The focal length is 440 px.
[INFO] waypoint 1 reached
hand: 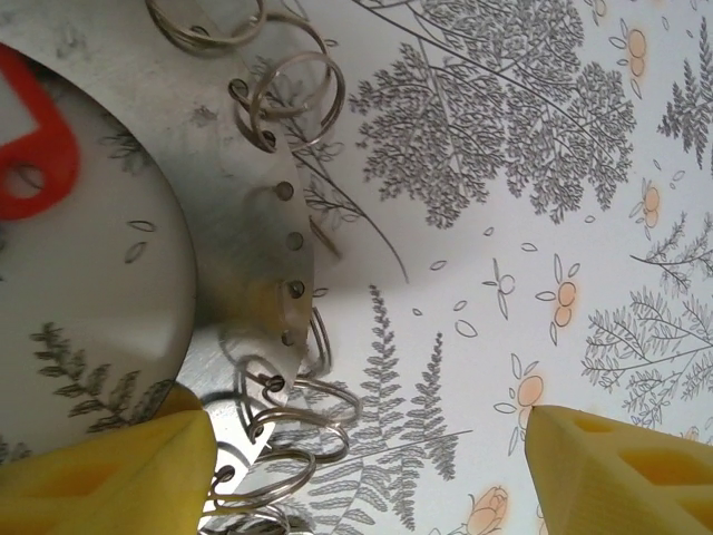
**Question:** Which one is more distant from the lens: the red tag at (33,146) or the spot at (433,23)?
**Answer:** the spot at (433,23)

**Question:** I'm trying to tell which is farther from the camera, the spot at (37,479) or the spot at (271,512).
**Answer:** the spot at (271,512)

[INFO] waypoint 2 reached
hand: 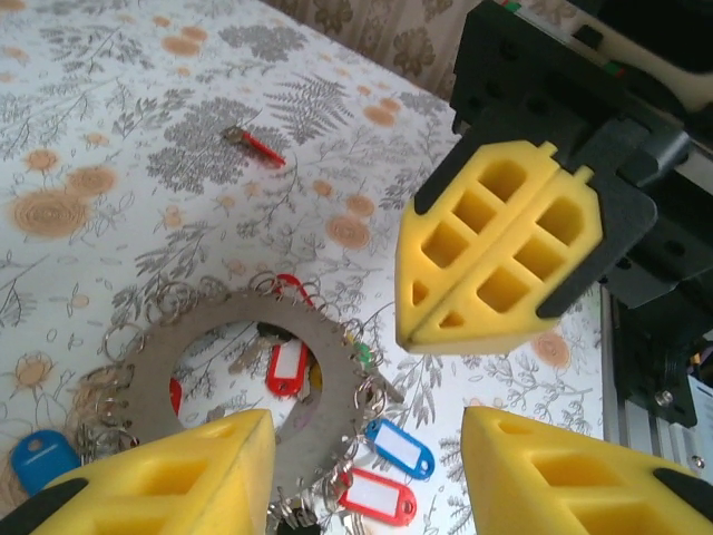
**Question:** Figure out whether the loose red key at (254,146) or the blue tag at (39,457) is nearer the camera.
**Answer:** the blue tag

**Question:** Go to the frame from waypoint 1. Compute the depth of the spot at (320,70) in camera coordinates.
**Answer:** 10.2 centimeters

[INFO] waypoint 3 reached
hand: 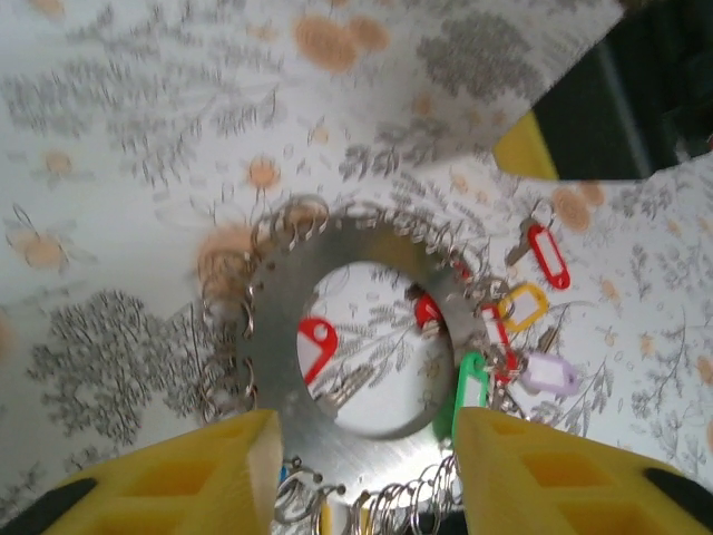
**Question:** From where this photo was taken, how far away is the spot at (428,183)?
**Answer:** 28.0 centimeters

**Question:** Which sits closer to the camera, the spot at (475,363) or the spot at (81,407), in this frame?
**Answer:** the spot at (81,407)

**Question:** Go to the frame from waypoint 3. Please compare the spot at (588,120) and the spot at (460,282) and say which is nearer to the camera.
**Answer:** the spot at (588,120)

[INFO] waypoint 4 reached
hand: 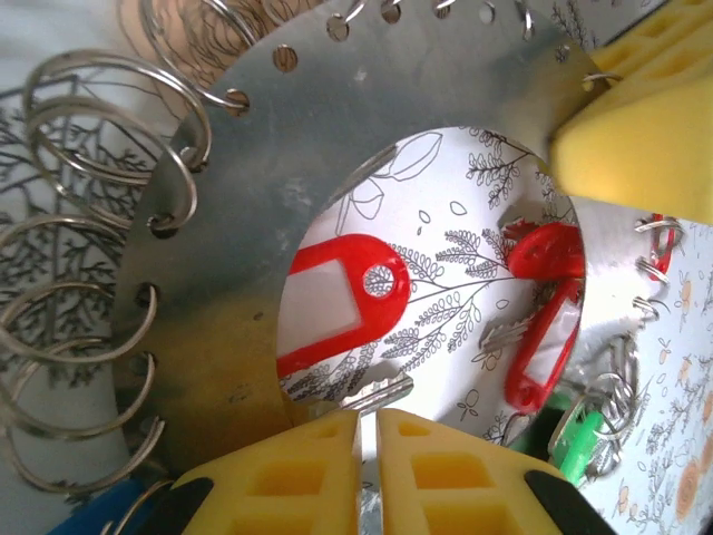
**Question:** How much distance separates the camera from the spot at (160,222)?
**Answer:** 7.0 centimeters

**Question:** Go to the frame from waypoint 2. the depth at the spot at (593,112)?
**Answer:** 11.7 centimeters

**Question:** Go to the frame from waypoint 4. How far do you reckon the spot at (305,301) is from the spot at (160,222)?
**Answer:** 3.3 centimeters

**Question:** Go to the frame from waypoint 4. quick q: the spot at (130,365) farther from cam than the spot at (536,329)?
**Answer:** no

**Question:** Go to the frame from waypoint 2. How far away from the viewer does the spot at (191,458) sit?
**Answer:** 7.1 centimeters

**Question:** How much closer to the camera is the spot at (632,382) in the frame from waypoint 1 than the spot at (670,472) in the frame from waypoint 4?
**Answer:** 6.7 centimeters

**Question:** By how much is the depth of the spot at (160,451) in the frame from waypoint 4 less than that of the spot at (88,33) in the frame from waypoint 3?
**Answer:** 14.1 centimeters

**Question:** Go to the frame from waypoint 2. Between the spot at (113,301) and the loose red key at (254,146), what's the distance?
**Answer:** 19.8 centimeters

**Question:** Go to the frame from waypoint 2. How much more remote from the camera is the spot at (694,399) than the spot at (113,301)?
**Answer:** 12.5 centimeters

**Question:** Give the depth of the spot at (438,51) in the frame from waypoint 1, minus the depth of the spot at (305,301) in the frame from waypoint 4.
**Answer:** 2.6 centimeters

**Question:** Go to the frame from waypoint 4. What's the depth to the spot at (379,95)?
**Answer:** 8.6 centimeters

